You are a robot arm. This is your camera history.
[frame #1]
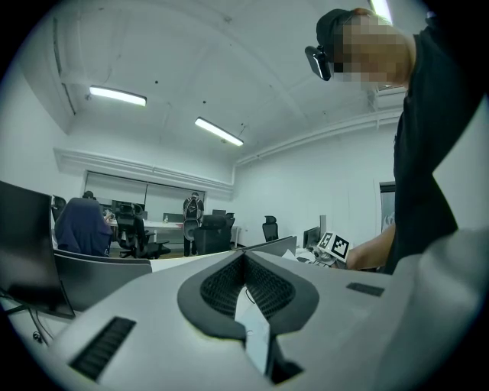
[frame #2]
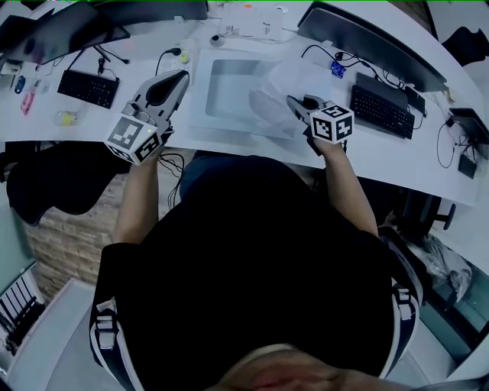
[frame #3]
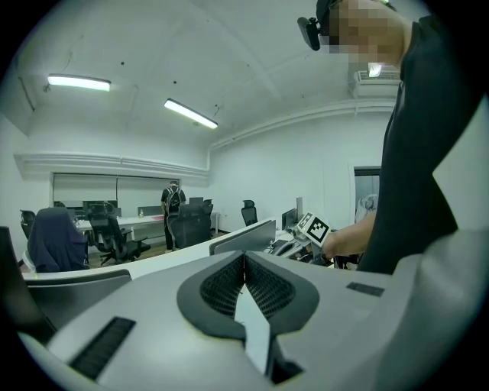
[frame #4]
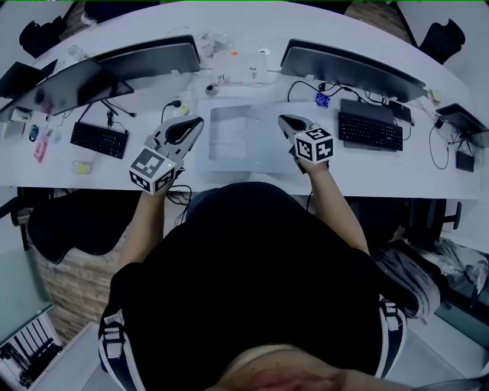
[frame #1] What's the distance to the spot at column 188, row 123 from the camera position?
Approx. 2.62 metres.

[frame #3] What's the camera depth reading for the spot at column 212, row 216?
Approx. 3.86 metres.

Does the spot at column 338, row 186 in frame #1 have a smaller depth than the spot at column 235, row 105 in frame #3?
Yes.

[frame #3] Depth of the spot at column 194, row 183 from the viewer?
Approx. 3.78 metres.

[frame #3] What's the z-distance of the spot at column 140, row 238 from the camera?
Approx. 1.42 metres.

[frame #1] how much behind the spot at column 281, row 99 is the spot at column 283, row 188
Approx. 0.97 metres.

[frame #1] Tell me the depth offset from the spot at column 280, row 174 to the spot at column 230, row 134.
Approx. -0.64 metres.

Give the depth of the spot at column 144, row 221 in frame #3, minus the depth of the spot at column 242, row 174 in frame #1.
-2.16 metres.

